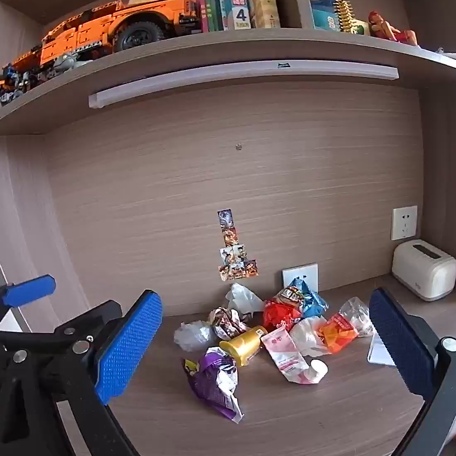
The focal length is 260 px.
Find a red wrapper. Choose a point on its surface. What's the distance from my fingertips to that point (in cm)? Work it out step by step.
Where the fingertips would meet: pixel (266, 293), depth ≈ 12.9 cm
Red wrapper: pixel (278, 313), depth ≈ 46.6 cm
Ahead = object depth − fingertip depth = 46.6 − 12.9 = 33.7 cm
Right of the fingertips ≈ 2.4 cm
Down from the fingertips ≈ 13.7 cm
Total distance = √(ahead² + right² + down²) = √(33.7² + 2.4² + 13.7²) = 36.5 cm
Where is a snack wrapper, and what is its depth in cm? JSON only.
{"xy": [213, 377], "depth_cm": 32.0}
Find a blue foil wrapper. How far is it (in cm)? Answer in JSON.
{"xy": [312, 306], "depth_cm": 50.3}
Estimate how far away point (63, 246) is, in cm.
46.9
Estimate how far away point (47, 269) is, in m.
0.394
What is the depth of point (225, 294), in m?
0.579
